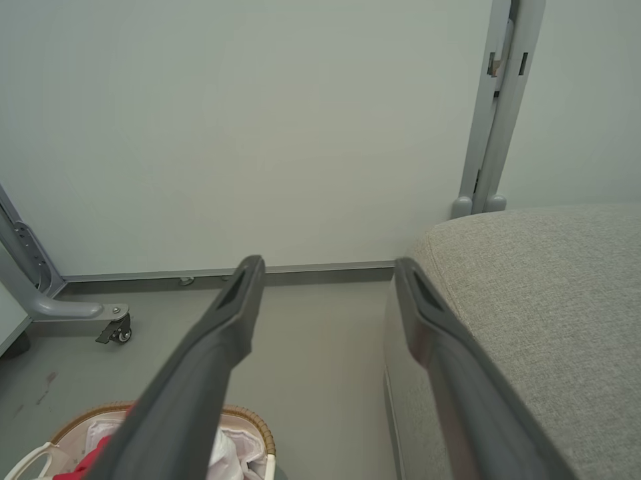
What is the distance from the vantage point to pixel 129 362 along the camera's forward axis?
66.1cm

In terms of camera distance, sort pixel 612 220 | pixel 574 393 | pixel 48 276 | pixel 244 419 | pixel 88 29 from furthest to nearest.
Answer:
1. pixel 48 276
2. pixel 88 29
3. pixel 244 419
4. pixel 612 220
5. pixel 574 393

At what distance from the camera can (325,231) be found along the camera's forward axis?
719 mm

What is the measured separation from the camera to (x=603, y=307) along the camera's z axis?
250 millimetres

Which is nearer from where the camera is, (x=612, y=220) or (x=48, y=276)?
(x=612, y=220)

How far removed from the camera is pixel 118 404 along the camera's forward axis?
0.420 m

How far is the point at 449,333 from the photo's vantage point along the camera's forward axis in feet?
0.253

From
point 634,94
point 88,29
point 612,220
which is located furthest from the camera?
point 634,94

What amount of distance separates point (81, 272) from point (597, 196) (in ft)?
3.862

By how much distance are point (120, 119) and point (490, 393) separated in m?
0.700

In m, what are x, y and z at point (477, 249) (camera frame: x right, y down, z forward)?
(0.166, 0.010, 0.347)

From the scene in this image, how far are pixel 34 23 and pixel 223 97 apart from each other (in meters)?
0.316

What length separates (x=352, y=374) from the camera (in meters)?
0.609

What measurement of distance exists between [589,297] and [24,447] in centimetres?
83.2

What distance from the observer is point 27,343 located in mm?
700

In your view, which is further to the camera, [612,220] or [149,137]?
[149,137]

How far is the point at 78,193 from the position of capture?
661mm

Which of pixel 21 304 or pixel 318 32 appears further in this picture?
pixel 21 304

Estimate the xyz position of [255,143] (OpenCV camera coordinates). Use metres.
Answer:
(-0.122, -0.183, 0.611)

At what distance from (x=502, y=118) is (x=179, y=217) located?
2.192ft

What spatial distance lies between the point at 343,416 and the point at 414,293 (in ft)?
1.752

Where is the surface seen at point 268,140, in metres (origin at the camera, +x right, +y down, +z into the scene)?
(-0.097, -0.187, 0.610)

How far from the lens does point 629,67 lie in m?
0.536
